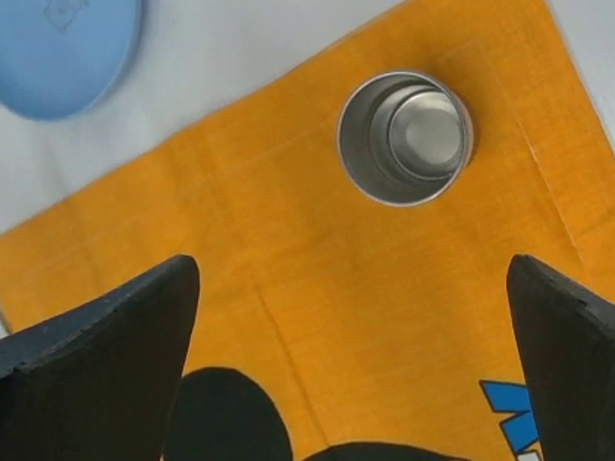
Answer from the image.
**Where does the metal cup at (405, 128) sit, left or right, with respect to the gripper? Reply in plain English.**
From the hand's current position, the metal cup at (405, 128) is to the right.

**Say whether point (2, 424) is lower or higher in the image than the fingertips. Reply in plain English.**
Point (2, 424) is lower in the image.

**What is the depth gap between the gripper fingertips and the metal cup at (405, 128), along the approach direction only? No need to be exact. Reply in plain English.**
The approach-axis offset between the TCP and the metal cup at (405, 128) is 0.21 metres.

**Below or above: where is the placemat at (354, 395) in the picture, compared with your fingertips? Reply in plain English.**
In the picture, the placemat at (354, 395) is below the fingertips.

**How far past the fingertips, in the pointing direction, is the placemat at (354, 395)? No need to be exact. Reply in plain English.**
Only counting the approach direction, the placemat at (354, 395) is forward of the fingertip plane by 0.08 metres.

